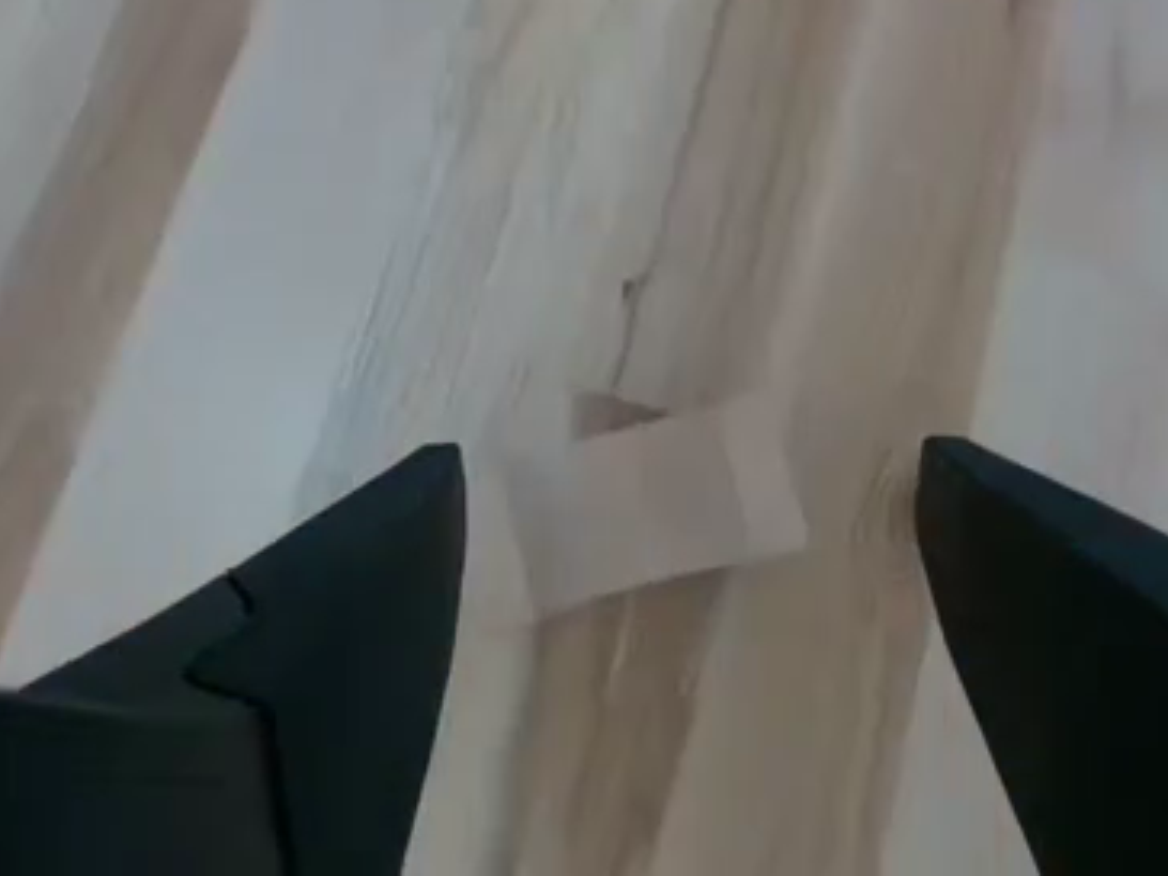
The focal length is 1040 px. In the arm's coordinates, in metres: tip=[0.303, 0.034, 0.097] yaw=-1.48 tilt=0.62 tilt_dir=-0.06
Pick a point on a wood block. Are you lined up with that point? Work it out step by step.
Wood block: pixel (665, 502)
Where the gripper would land if it went straight down: (592, 535)
Gap right in the picture ≈ 0.015 m
Gap up in the picture ≈ 0.007 m
Picture right, in the arm's axes = (cos(yaw), sin(yaw)) = (cos(-1.48), sin(-1.48)) = (0.091, -0.996)
Picture up, in the arm's axes = (-sin(yaw), cos(yaw)) = (0.996, 0.091)
Move = gap right × picture right + gap up × picture up = 0.015 × (0.091, -0.996) + 0.007 × (0.996, 0.091) = (0.008, -0.014) m
Target = tip + move = (0.303, 0.034) + (0.008, -0.014) = (0.311, 0.020) m
Distance to move = √(0.008² + (-0.014)²) = 0.016 m
Lined up (within 0.02 m)? 0.016 < 0.02, so yes
